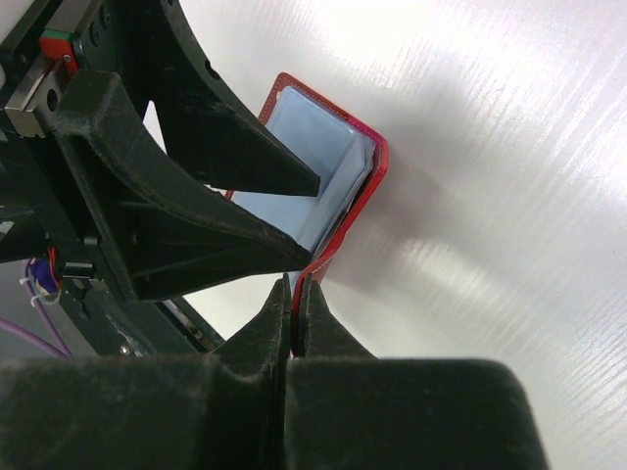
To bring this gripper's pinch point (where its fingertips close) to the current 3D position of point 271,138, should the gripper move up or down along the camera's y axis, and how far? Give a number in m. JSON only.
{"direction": "up", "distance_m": 0.067}

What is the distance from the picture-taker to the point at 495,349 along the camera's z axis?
0.677ft

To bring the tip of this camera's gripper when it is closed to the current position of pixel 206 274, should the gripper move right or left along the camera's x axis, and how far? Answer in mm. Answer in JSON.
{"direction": "left", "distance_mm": 43}

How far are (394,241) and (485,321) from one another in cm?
6.6

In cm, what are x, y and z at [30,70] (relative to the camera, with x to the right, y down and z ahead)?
(-7.5, -4.4, 10.1)

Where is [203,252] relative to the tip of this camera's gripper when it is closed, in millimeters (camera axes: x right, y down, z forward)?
(-40, -14, 8)

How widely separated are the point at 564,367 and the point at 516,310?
0.114ft

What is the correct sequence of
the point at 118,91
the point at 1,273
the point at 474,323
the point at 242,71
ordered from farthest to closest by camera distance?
the point at 1,273, the point at 242,71, the point at 474,323, the point at 118,91

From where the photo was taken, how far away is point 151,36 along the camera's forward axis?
141mm

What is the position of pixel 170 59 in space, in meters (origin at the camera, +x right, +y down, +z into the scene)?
(-0.056, -0.069, 0.148)

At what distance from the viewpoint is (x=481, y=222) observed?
0.20 meters

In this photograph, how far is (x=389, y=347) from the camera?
240mm

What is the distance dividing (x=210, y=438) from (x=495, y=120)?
7.79 inches

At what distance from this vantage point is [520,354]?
0.657 ft

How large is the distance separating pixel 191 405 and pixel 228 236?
0.408 feet

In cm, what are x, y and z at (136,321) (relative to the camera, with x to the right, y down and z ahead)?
(-18.2, 8.6, 38.7)

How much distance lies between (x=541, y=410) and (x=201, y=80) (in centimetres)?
23.0

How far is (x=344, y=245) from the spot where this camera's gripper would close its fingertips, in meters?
0.10

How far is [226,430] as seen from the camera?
0.04m

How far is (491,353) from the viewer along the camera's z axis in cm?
20.8

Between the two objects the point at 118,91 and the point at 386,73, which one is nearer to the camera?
the point at 118,91

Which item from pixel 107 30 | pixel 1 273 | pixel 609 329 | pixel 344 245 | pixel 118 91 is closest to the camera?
pixel 118 91

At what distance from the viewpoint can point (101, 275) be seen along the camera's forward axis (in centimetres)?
14.8

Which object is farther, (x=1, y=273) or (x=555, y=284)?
(x=1, y=273)

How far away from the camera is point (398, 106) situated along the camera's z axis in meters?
0.21

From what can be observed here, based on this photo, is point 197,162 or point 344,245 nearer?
point 197,162

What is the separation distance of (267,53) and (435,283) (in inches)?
7.20
